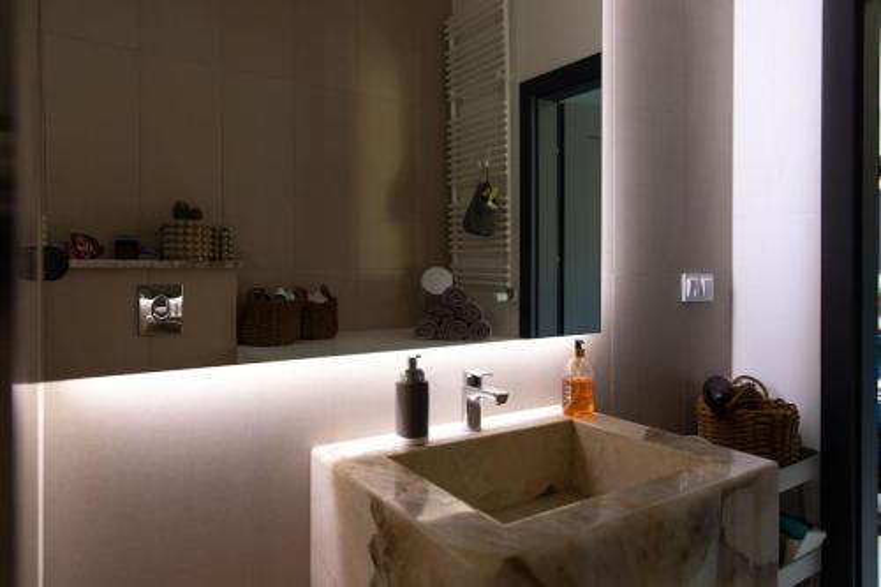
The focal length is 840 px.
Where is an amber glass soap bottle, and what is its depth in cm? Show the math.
Pixel: (578, 385)
Edge pixels: (577, 416), (580, 341)
Size in the image = √((580 − 577)² + (416 − 341)²) = 75 px
Physical size ≈ 16.8 cm
Depth = focal length × physical size ÷ size in the image = 840 × 16.8 ÷ 75 = 188.2 cm
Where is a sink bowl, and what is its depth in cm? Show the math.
Pixel: (541, 466)
Edge pixels: (393, 459), (696, 459)
Size in the image = 696 − 393 = 303 px
Physical size ≈ 62.2 cm
Depth = focal length × physical size ÷ size in the image = 840 × 62.2 ÷ 303 = 172.4 cm
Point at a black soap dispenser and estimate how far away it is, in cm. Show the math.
Pixel: (413, 404)
Edge pixels: (413, 356), (413, 443)
Size in the image = 443 − 356 = 87 px
Physical size ≈ 16.6 cm
Depth = focal length × physical size ÷ size in the image = 840 × 16.6 ÷ 87 = 160.3 cm
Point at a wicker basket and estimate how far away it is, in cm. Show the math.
Pixel: (753, 423)
Edge pixels: (696, 406), (800, 439)
Size in the image = √((800 − 696)² + (439 − 406)²) = 109 px
Physical size ≈ 25.3 cm
Depth = focal length × physical size ÷ size in the image = 840 × 25.3 ÷ 109 = 195.0 cm
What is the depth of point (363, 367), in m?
1.640
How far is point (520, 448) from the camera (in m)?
1.729
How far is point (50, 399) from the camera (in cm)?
134.4
